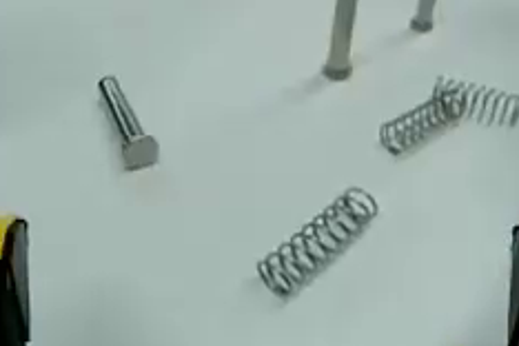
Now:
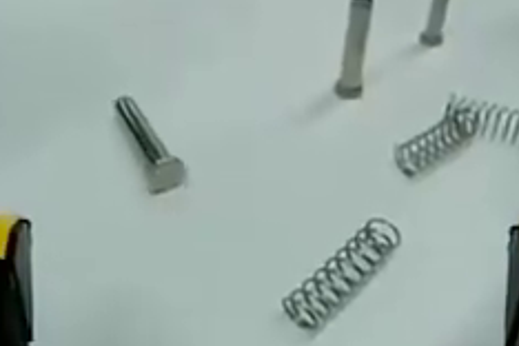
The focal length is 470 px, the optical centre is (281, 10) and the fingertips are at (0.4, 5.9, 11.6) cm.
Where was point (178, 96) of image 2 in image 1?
[163, 79]
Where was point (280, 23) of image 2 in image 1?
[270, 9]
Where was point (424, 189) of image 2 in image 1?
[410, 167]
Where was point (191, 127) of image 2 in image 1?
[174, 108]
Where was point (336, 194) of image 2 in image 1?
[316, 168]
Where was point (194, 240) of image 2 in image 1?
[171, 214]
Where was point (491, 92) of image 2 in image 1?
[479, 74]
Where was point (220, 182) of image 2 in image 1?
[201, 159]
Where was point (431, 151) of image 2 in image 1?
[416, 131]
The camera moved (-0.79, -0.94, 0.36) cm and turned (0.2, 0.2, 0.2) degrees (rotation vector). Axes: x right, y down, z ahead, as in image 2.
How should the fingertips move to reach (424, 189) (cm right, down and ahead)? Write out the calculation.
In image 1: (410, 167)
Lens distortion: too large to triangulate
Depth by eye ~ 19.7 cm
Right of the camera ~ 6.6 cm
Down from the camera ~ 8.2 cm
Offset = (right, down, depth) - fingertips = (6.6, 8.2, 19.7) - (0.4, 5.9, 11.6) = (6.2, 2.3, 8.1) cm
Would closing now pinch that exact spot? no
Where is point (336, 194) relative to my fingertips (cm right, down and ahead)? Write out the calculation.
In image 1: (316, 168)
Lens distortion: too large to triangulate
Depth by eye ~ 19.5 cm
Right of the camera ~ 2.4 cm
Down from the camera ~ 8.1 cm
Offset = (right, down, depth) - fingertips = (2.4, 8.1, 19.5) - (0.4, 5.9, 11.6) = (2.0, 2.2, 7.9) cm
Would closing now pinch that exact spot? no
